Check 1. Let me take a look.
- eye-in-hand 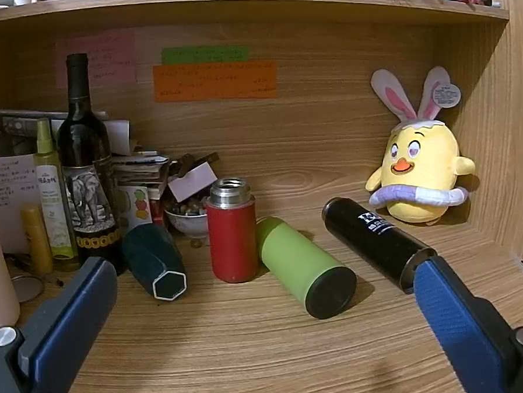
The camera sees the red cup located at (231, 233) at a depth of 0.42 m.
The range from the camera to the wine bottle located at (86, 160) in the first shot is 0.39 m.
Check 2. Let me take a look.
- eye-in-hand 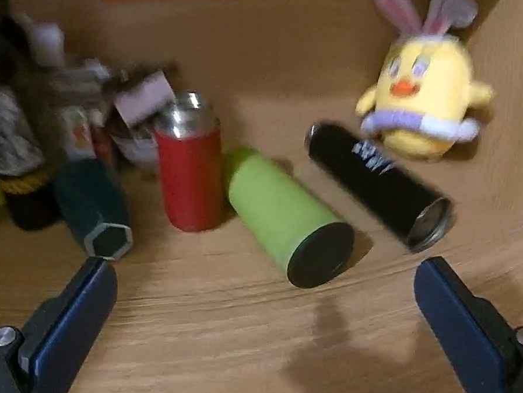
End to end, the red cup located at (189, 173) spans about 0.14 m.
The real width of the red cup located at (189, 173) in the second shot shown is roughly 0.06 m.
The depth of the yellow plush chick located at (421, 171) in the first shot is 0.54 m.
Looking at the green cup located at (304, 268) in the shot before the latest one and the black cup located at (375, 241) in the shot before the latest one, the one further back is the black cup.
